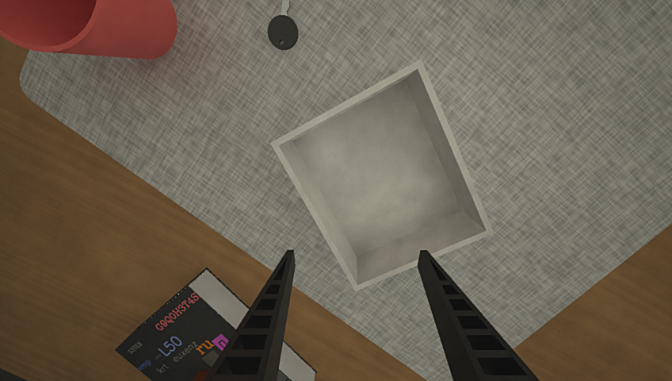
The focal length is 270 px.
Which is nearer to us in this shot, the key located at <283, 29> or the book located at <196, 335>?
key
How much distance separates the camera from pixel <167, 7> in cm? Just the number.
22
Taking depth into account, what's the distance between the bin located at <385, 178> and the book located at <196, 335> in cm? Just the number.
25
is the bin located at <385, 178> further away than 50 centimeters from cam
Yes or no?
No
